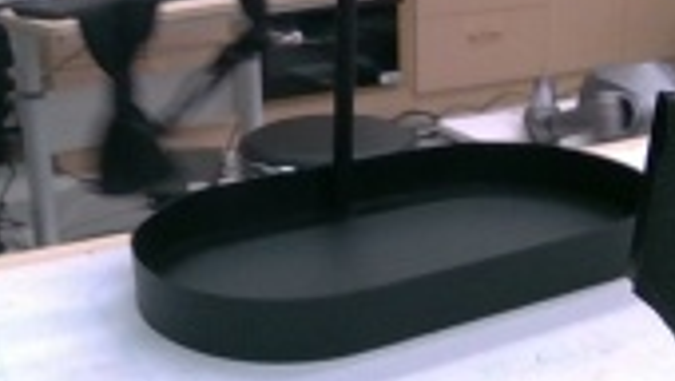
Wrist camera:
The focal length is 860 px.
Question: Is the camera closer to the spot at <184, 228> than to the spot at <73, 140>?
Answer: Yes

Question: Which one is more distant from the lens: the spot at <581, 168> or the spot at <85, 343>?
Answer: The spot at <581, 168>

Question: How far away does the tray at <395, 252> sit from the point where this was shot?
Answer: 495 mm

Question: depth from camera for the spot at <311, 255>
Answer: 491 mm

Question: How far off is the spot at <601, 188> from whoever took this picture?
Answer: 544 mm

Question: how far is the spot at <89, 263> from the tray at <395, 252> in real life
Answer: 171 mm

